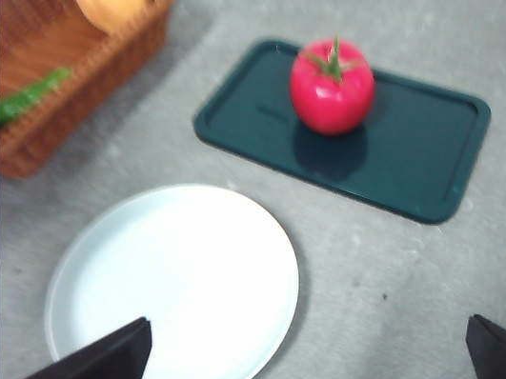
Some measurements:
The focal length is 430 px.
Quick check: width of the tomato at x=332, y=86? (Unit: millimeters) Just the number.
76
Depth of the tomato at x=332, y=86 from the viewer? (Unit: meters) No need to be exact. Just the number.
0.37
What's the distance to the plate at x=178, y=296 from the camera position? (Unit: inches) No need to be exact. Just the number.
13
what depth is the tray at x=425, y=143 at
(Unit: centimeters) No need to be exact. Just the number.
41
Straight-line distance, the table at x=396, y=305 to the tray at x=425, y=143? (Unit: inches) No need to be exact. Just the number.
7
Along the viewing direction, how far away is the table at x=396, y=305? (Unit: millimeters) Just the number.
334
